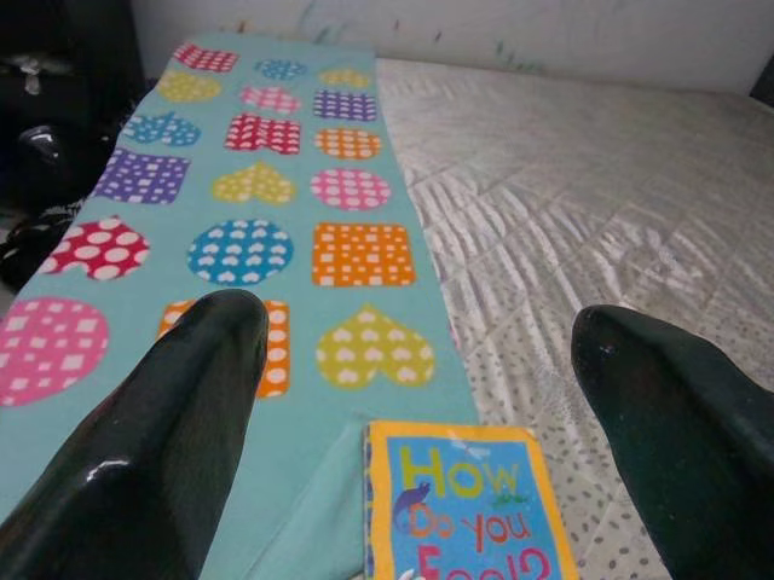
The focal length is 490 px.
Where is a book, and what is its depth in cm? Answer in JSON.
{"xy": [461, 504], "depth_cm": 38.8}
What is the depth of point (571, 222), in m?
0.777
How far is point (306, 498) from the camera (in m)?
0.373
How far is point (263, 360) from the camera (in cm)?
10.4
